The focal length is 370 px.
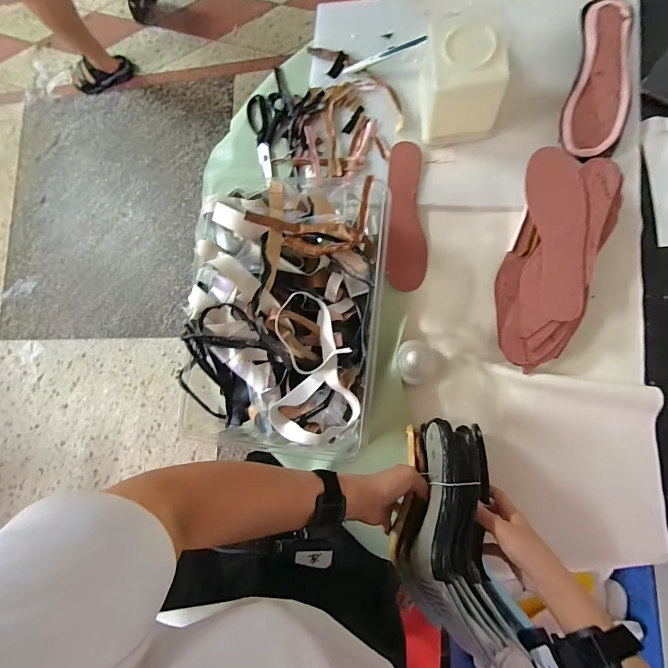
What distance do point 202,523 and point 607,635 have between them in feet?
1.246

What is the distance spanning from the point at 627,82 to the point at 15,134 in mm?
2098

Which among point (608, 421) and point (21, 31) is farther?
point (21, 31)

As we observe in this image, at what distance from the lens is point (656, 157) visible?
0.546 meters

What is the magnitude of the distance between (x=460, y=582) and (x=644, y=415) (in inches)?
13.62

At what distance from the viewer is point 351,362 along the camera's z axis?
1.767 feet

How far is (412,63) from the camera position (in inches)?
24.43

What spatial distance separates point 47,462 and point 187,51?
5.572 ft

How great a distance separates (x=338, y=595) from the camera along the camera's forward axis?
0.506 metres

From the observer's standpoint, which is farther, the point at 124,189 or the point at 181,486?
the point at 124,189

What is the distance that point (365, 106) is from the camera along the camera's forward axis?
0.623m

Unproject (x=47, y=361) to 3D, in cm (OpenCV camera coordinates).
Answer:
(-108.4, 10.5, 140.7)

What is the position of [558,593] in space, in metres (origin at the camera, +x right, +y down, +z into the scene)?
(0.225, 0.261, 0.372)

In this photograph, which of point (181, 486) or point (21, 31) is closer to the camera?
point (181, 486)

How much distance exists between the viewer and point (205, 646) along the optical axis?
181 millimetres

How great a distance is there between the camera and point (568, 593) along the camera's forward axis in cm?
37.0

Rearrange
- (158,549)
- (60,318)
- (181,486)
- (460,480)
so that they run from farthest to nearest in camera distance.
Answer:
(60,318)
(460,480)
(181,486)
(158,549)

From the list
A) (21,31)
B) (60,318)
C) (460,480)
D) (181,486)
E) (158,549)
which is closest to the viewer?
(158,549)

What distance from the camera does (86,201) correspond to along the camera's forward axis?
148.4cm

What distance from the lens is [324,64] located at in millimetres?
650

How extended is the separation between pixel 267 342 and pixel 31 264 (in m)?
1.476

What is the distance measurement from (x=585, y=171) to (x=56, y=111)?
197.4 centimetres

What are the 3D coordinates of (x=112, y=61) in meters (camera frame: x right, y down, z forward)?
(-0.897, -1.102, 1.502)
